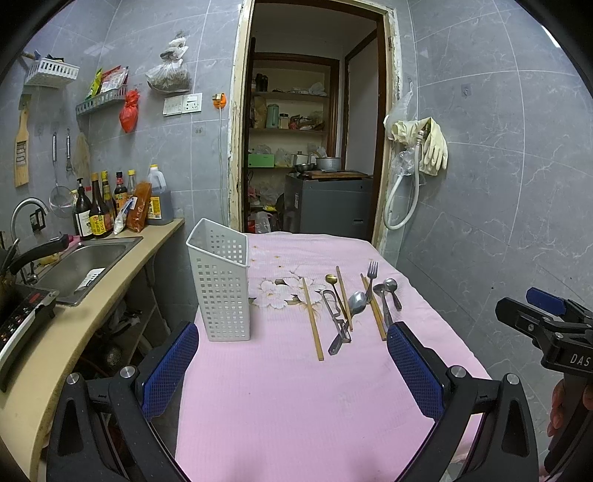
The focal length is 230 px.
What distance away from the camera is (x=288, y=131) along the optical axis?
2.004 m

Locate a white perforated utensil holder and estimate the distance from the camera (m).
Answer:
(222, 289), 0.294 m

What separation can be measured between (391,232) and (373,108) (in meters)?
0.941

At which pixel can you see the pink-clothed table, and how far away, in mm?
(282, 389), 265 mm

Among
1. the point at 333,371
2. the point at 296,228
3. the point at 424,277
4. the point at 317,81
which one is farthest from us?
the point at 317,81

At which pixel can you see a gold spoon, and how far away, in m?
(331, 279), 0.515 m

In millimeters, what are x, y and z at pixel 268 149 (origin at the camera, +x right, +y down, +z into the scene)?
(-238, -1033, 1988)

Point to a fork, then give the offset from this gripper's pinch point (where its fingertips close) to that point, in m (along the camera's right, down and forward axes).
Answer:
(372,273), offset (0.204, 0.002, 0.433)

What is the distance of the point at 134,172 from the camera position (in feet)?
2.500

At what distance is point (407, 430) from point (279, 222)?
75.24 inches

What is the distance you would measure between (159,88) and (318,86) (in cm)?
172.9

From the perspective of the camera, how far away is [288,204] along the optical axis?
1665mm

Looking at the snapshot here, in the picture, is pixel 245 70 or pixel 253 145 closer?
pixel 245 70

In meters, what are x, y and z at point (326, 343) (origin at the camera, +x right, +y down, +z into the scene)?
(0.054, 0.136, 0.347)

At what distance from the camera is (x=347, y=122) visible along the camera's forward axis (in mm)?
1769

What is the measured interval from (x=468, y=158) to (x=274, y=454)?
974mm

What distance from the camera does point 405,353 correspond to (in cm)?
8.4

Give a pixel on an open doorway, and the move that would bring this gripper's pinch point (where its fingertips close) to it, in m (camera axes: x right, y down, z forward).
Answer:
(308, 148), offset (0.147, -1.112, 1.925)

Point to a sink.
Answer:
(80, 263)

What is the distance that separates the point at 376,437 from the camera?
19.5 centimetres

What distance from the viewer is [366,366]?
0.302 meters

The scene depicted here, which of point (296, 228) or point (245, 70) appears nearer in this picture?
point (245, 70)

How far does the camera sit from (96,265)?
0.650 metres
